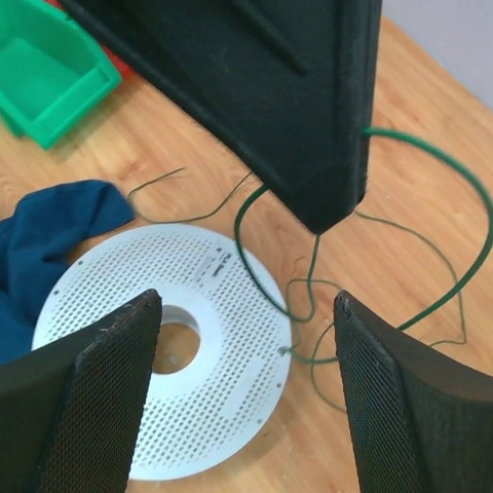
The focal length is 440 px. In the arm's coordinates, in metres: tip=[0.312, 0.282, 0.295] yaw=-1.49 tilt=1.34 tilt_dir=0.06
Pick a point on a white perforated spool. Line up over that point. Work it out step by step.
White perforated spool: at (211, 401)
Where the gripper would land: (223, 393)
Offset right in the image: about -0.009 m
Offset up in the image: about -0.005 m
Image right, in the arm's axes = (cos(yaw), sin(yaw)) = (cos(-1.49), sin(-1.49)) = (0.081, -0.997)
Image up, in the arm's axes = (-sin(yaw), cos(yaw)) = (0.997, 0.081)
Move = offset right * image right + offset up * image up = -0.009 * (0.081, -0.997) + (-0.005) * (0.997, 0.081) = (-0.006, 0.009) m
Goal = tip + move = (0.312, 0.282) + (-0.006, 0.009) = (0.306, 0.291) m
Length of the move = sqrt((-0.006)^2 + 0.009^2) = 0.011 m
Lined up already (within 0.02 m)? 0.011 < 0.02, so yes
